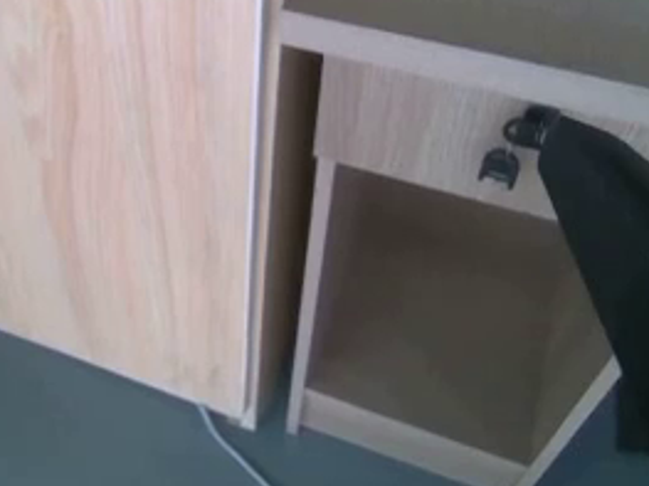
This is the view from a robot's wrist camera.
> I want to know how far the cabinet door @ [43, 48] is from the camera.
577 mm
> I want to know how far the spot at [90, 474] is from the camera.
987 mm
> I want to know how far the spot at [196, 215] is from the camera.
687 mm
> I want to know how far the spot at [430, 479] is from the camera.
1054 mm
